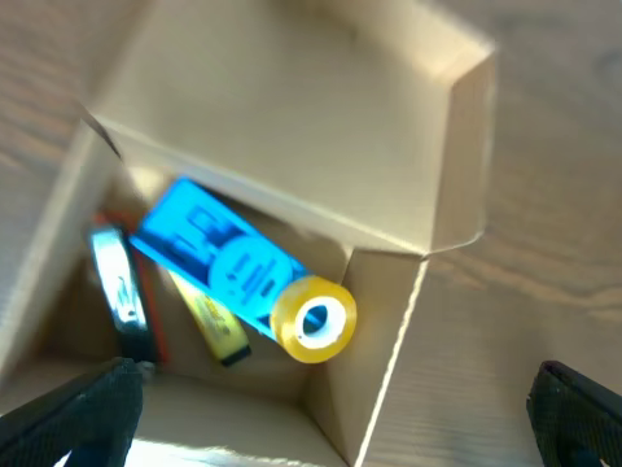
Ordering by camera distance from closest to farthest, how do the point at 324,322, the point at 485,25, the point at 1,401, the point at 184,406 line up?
1. the point at 1,401
2. the point at 184,406
3. the point at 324,322
4. the point at 485,25

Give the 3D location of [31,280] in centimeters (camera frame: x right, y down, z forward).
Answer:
(-11.9, 2.0, 18.4)

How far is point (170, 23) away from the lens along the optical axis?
0.214 m

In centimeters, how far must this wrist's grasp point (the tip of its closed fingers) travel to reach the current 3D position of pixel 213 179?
16.8

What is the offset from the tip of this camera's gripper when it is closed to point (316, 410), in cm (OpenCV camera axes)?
(0.0, 9.3, 20.5)

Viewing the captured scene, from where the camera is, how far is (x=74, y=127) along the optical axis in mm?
278

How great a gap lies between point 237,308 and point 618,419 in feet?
0.749

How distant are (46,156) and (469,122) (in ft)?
0.882

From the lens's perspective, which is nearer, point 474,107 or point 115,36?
point 474,107

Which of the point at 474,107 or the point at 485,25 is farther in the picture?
the point at 485,25

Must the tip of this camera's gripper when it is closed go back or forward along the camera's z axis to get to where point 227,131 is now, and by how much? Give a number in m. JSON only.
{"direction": "forward", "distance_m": 0.121}

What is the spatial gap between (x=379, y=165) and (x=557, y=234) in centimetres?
27.2

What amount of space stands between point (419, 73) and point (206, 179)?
0.157 meters

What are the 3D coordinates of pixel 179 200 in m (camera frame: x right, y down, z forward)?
(-0.082, -0.021, 0.269)

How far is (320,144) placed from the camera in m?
0.237

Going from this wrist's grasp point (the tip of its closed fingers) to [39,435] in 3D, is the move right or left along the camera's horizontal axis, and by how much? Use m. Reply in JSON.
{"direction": "left", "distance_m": 0.047}

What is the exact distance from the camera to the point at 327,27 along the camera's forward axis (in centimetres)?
25.7

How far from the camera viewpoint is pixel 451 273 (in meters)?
0.375

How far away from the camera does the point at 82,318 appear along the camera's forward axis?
0.919 ft

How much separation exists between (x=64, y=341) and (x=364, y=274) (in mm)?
205

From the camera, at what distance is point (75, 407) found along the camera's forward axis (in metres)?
0.077

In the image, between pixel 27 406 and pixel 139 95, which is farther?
pixel 139 95

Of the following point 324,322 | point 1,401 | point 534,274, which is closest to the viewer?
point 1,401

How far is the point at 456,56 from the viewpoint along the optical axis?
268mm

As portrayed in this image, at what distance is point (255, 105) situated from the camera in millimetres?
226

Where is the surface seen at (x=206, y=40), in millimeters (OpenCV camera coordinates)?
(-54, -100, 221)

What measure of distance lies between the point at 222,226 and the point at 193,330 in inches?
3.30
